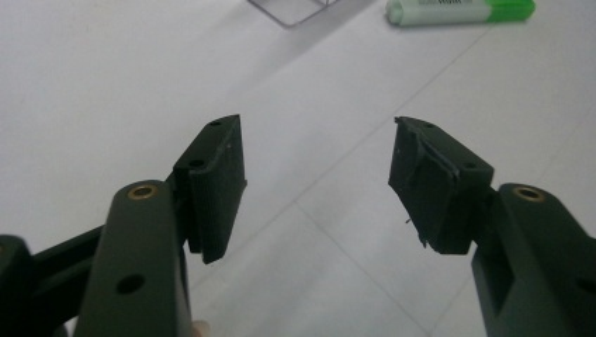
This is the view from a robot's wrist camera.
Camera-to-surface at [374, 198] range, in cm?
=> 17.5
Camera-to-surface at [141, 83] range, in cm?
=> 20.8
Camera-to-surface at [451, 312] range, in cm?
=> 14.8
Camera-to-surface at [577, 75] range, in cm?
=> 22.7
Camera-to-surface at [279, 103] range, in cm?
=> 20.5
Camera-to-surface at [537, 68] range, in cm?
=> 22.8
